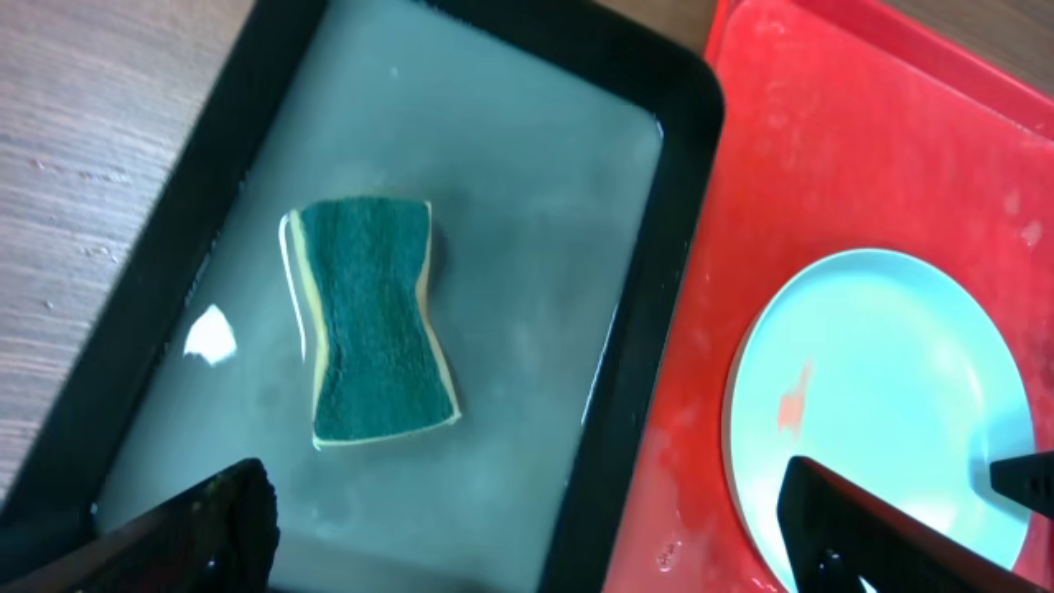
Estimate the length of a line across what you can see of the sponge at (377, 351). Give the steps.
Real size ≈ 8.7 cm
Edge pixels: (361, 198), (387, 437)
Apparent size = √((387 − 361)² + (437 − 198)²) = 240 px
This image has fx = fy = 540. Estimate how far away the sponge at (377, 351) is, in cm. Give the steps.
Depth = focal length × real size ÷ apparent size = 540 × 8.7 ÷ 240 = 19.6 cm
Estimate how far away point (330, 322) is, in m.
0.196
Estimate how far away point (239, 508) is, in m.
0.085
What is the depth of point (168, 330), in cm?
20.0
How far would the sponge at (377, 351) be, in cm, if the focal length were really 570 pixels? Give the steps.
Depth = focal length × real size ÷ apparent size = 570 × 8.7 ÷ 240 = 20.7 cm
